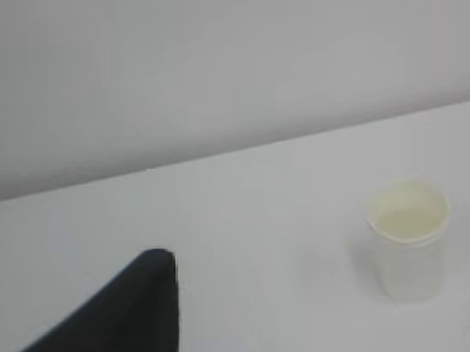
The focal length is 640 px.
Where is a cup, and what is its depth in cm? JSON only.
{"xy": [409, 213], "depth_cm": 52.1}
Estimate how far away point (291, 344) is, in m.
0.51
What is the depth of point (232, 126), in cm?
77.0
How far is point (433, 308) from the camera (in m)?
0.52
